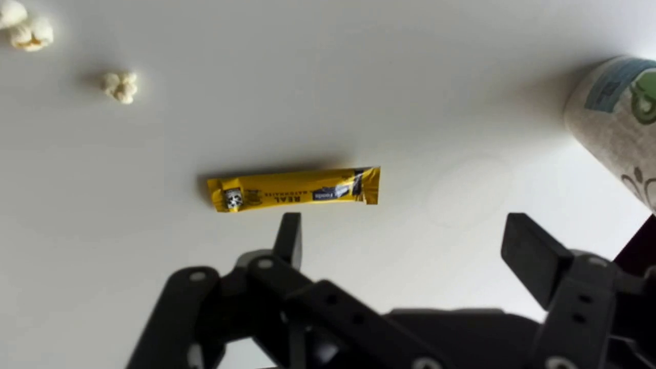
Input: From the white worktop at (128,251), how far is the paper cup at (615,120)?
Output: 0.315 m
Input: Answer this for the image: the yellow sachet at (292,190) closer to the camera than point (190,294)?
Output: no
Input: Along the viewing direction, how far away is the paper cup at (615,120)?
Output: 0.212 m
Input: Depth estimate for the white worktop at (128,251), please.
Output: 0.261 m
Input: Would you say point (408,182) or point (348,281) is farther from the camera?
Output: point (348,281)
